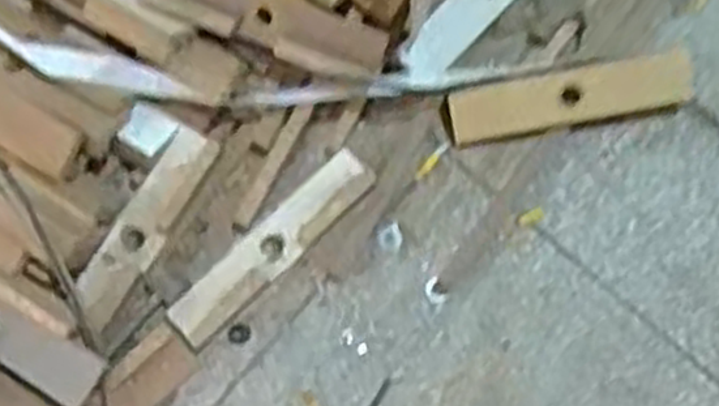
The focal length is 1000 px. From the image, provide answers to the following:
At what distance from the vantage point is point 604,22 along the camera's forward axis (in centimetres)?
128.9

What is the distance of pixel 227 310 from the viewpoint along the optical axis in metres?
1.230

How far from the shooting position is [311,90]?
1242mm

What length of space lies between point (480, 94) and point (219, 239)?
1.225 ft

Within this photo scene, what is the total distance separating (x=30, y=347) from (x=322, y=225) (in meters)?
0.372

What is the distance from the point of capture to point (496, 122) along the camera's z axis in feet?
4.095

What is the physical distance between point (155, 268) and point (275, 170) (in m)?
0.190

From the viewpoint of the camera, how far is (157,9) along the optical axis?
1207 millimetres

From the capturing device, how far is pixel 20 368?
1173mm

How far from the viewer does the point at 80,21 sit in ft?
4.071

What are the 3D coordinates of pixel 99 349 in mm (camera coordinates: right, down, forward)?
(-307, 173, 1193)

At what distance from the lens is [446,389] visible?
1.210 m

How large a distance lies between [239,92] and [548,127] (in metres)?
0.389

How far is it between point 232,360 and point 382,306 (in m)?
0.196

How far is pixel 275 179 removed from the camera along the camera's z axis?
124.9 centimetres

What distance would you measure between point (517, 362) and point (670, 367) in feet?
0.610

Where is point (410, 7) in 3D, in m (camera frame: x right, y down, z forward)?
(0.062, -0.238, 1.211)

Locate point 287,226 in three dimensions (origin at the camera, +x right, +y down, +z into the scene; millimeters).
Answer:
(-89, 29, 1242)
